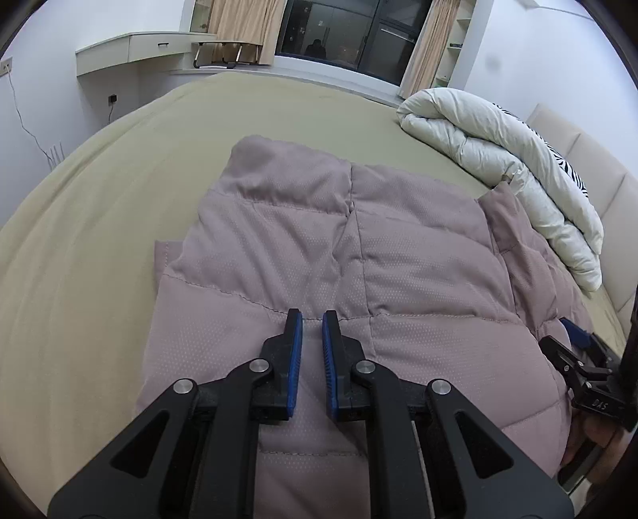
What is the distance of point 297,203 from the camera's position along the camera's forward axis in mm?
155

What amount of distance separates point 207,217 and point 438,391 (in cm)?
14.8

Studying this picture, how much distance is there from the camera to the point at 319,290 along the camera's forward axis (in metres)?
0.128

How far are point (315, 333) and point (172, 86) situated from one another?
2.354m

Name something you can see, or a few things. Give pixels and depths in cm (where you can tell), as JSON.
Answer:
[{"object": "olive bed", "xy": [99, 208]}, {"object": "dark window", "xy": [342, 36]}, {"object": "wall desk", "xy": [132, 52]}, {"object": "large mauve quilted puffer jacket", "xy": [359, 255], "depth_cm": 13.7}, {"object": "beige headboard", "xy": [589, 168]}, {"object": "rolled white duvet", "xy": [510, 168], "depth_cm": 51.8}]

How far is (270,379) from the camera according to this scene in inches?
2.97

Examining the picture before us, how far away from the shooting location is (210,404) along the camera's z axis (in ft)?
0.203

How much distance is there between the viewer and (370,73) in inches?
82.10

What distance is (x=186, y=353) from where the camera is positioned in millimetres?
100

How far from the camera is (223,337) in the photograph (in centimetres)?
11.1

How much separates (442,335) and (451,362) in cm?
1.6

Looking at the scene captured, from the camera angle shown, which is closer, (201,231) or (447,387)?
(447,387)

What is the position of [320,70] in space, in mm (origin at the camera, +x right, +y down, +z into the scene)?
(63, -1999, 1962)

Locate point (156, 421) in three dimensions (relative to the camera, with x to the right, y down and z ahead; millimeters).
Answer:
(-45, 45, 48)

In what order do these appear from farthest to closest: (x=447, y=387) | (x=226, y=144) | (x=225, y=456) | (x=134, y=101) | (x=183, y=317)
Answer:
(x=134, y=101), (x=226, y=144), (x=183, y=317), (x=447, y=387), (x=225, y=456)

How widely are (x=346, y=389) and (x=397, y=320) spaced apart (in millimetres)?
60

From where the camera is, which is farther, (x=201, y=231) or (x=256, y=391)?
(x=201, y=231)

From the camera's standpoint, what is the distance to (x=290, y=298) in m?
0.127
